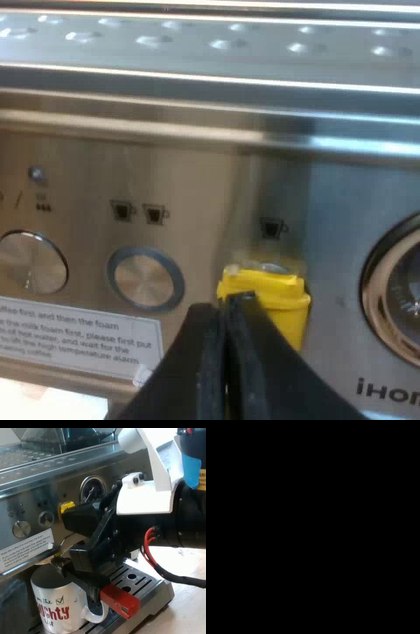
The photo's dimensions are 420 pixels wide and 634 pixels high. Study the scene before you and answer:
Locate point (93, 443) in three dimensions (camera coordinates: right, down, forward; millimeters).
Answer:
(-15, -138, 417)

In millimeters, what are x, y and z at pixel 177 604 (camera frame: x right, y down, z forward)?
(154, 150, 528)

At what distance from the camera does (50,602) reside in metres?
0.392

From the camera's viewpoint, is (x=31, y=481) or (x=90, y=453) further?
(x=90, y=453)

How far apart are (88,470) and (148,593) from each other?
0.269 m

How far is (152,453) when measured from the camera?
217 millimetres

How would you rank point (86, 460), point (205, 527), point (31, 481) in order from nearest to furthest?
point (205, 527) → point (31, 481) → point (86, 460)

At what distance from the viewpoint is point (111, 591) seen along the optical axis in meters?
0.295

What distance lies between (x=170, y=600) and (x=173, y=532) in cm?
33.7

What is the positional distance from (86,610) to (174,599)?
0.211m

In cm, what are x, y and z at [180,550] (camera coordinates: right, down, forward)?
(21.1, 5.2, 70.7)

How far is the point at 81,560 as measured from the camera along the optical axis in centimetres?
23.2

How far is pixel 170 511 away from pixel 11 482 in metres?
0.158

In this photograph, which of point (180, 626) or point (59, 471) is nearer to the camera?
point (59, 471)

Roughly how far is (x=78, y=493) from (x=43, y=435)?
138 mm

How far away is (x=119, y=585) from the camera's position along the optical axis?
0.515 meters

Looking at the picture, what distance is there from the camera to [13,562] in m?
0.286

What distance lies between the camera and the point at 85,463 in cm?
32.8

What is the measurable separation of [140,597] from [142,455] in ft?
0.824

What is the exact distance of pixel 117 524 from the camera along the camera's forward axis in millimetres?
255

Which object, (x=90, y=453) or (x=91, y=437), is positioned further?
(x=91, y=437)

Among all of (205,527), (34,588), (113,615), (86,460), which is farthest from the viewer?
(113,615)

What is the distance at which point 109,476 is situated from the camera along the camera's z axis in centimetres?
35.8
